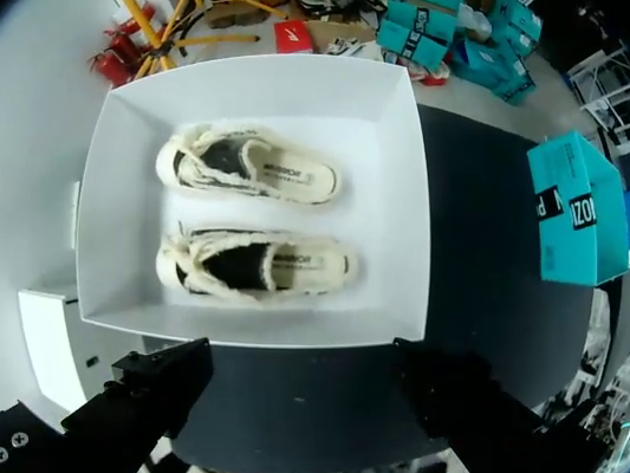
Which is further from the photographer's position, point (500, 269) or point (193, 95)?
point (500, 269)

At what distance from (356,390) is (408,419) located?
0.132 metres

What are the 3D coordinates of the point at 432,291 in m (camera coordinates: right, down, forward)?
(0.183, 0.082, 0.352)

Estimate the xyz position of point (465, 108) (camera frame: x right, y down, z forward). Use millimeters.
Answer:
(947, -822, 1212)

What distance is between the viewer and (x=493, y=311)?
358mm

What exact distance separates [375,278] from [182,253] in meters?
0.256

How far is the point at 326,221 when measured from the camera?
0.346 metres

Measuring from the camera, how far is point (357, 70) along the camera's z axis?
0.236 m

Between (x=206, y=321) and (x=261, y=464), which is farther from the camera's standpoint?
(x=261, y=464)

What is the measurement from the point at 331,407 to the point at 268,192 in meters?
0.333

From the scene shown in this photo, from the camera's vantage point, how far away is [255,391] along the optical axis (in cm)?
32.3

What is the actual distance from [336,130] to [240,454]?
584 millimetres

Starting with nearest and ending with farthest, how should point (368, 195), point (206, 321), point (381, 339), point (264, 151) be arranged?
1. point (381, 339)
2. point (206, 321)
3. point (264, 151)
4. point (368, 195)

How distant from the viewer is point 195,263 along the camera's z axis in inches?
9.92

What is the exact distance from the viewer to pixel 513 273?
0.367 meters

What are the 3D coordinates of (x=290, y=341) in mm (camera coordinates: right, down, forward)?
(-22, 94, 211)

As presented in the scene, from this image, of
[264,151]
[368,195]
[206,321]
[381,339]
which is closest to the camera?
[381,339]

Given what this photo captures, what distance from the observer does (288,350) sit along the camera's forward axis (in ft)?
1.085

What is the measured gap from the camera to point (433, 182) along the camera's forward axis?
36.5 centimetres

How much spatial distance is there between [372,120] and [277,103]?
0.485 feet

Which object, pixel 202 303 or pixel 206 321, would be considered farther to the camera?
pixel 202 303

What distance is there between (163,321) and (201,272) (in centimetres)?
7.6

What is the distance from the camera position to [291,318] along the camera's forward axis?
0.951 ft
